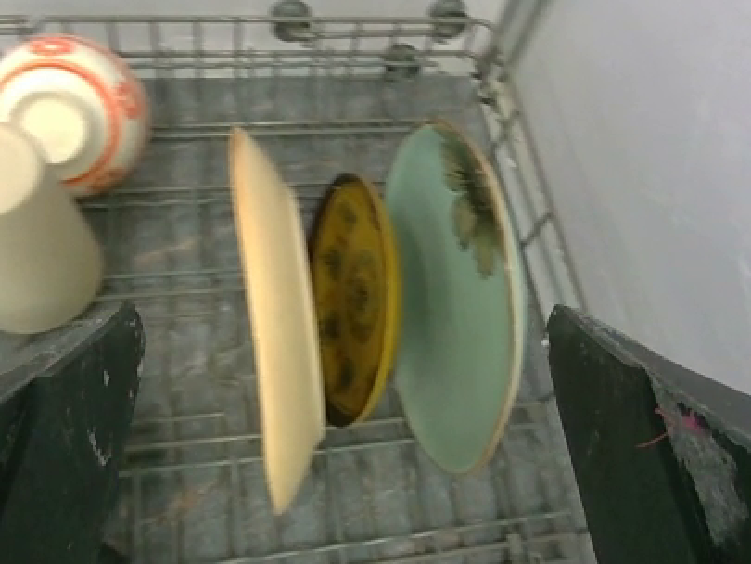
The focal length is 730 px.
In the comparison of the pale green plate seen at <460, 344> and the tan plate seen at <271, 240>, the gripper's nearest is the tan plate.
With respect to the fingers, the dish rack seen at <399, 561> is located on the right.
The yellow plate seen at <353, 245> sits 12.0 inches from the gripper's fingertips.
